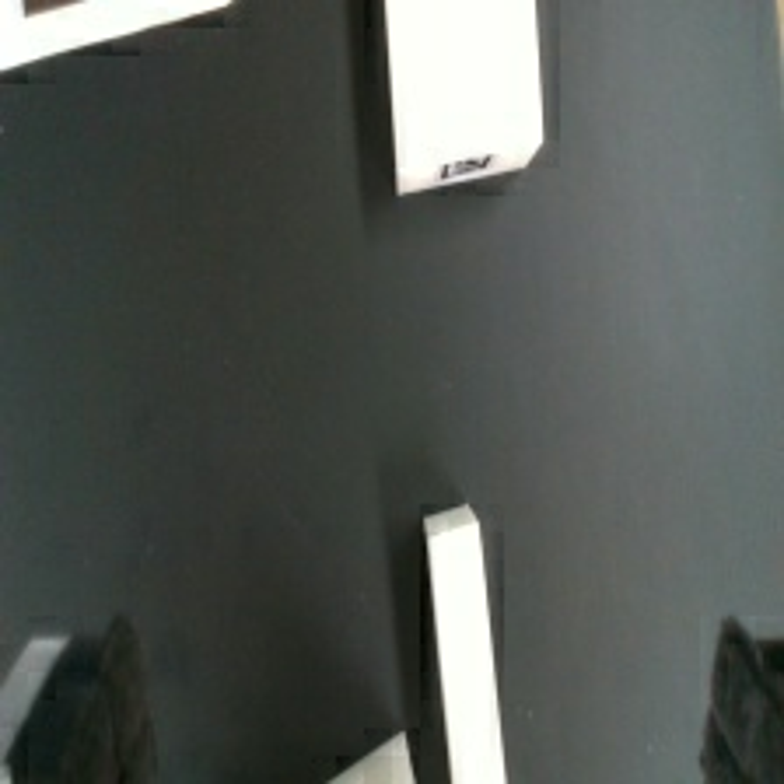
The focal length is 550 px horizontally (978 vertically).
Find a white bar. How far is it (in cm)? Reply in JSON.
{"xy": [460, 582], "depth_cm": 22.0}
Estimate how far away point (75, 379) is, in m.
0.25
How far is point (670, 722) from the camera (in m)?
0.25
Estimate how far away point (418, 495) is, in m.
0.25
